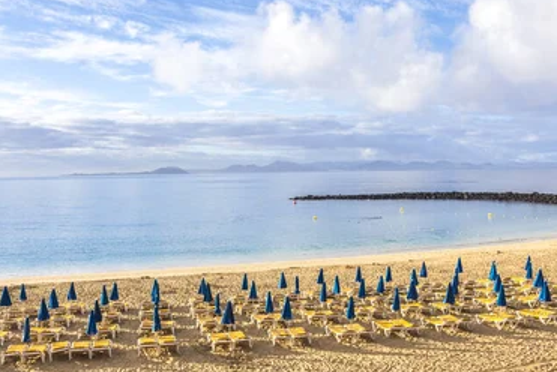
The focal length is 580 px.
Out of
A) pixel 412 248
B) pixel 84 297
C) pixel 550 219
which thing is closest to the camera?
pixel 84 297

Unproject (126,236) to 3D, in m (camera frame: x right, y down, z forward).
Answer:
(-14.68, 4.90, 55.55)

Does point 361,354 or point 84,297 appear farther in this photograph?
point 84,297

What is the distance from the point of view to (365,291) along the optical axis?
22519 millimetres

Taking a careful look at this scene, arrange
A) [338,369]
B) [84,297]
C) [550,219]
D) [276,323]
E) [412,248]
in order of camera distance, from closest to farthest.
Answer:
[338,369] → [276,323] → [84,297] → [412,248] → [550,219]

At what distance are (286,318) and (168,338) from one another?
3.45 metres

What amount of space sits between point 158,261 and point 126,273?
23.4ft

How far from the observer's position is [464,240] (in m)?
48.8

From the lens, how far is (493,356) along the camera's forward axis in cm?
1499

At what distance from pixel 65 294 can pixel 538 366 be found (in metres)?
18.3

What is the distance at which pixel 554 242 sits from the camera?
43.8 m

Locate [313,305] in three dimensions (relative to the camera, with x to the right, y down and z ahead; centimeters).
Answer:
(117, 410, 1987)

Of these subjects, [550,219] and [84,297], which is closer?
[84,297]

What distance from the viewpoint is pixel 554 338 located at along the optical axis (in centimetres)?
1654

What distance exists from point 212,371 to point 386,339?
533 centimetres

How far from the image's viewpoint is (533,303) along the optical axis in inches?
797

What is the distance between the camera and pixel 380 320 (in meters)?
18.1

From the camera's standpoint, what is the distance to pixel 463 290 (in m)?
21.8

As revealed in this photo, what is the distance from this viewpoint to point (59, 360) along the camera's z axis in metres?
14.6

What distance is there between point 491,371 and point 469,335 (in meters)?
3.11

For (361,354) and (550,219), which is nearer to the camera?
(361,354)

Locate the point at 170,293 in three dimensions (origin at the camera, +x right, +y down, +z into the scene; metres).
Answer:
(-4.48, 4.45, 23.73)

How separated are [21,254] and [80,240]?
8570 mm
